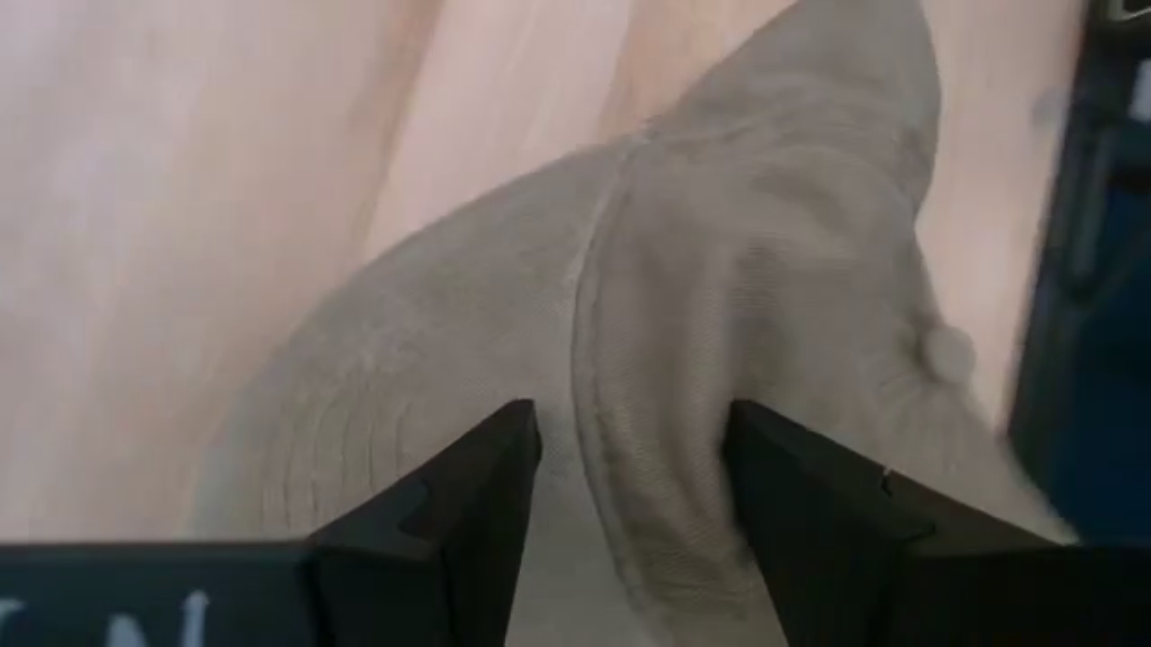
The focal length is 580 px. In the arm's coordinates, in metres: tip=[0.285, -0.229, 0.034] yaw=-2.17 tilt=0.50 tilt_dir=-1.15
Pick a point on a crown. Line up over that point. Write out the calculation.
Crown: pixel (628, 448)
Going straight down, the gripper lands at: (627, 429)
Error right in the picture ≈ 0.000 m
Error up in the picture ≈ -0.004 m
Picture right, in the arm's axes = (cos(yaw), sin(yaw)) = (cos(-2.17), sin(-2.17)) = (-0.564, -0.826)
Picture up, in the arm's axes = (-sin(yaw), cos(yaw)) = (0.826, -0.564)
Move = error right × picture right + error up × picture up = 0.000 × (-0.564, -0.826) + (-0.004) × (0.826, -0.564) = (-0.003, 0.002) m
Goal = tip + move = (0.285, -0.229) + (-0.003, 0.002) = (0.282, -0.227) m
Length of the move = √((-0.003)² + 0.002²) = 0.004 m
Lined up already (within 0.02 m)? 0.004 < 0.02, so yes
